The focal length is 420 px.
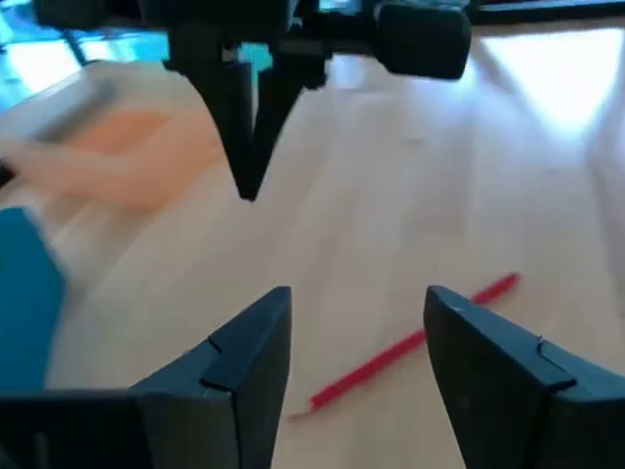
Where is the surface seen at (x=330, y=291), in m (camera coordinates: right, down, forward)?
(0.013, 0.042, 0.309)

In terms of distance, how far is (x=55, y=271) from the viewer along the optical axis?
0.35m

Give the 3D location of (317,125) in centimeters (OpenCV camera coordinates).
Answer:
(0.5, -12.6, 49.1)

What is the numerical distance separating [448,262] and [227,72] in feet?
0.67

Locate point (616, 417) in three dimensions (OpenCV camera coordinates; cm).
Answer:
(3.3, 2.0, 4.5)

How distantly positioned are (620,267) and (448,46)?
21.1 cm

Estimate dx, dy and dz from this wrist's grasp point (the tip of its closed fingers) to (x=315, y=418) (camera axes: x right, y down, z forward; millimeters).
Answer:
(-10, 86, 133)

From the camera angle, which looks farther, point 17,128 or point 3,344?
point 17,128

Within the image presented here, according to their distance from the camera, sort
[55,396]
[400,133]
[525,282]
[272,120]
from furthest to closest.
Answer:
[400,133]
[525,282]
[272,120]
[55,396]

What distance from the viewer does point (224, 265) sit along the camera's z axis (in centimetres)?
34.8

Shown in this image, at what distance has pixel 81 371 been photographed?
0.967ft

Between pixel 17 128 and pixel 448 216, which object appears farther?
pixel 17 128

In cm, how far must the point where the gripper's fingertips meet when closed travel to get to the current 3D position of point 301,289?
20.7

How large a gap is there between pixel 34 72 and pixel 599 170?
14.581ft

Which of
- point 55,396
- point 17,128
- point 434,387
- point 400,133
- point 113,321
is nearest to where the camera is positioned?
point 55,396

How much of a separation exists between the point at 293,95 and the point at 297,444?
0.19 metres

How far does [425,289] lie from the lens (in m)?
0.29

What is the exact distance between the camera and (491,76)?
51.2 centimetres

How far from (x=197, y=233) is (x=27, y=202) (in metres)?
0.24

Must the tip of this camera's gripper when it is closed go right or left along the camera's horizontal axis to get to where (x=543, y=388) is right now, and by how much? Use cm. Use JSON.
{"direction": "right", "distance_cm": 2.1}

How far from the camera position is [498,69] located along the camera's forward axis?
52.1cm

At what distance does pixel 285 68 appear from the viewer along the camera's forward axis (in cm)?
19.7

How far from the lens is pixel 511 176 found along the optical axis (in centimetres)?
36.8

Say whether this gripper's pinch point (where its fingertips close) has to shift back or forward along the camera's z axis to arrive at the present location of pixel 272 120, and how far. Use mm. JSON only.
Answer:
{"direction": "forward", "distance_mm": 101}

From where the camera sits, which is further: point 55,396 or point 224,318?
point 224,318

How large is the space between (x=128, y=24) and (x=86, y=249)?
10.69 inches

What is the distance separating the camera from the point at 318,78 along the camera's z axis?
20.0 cm
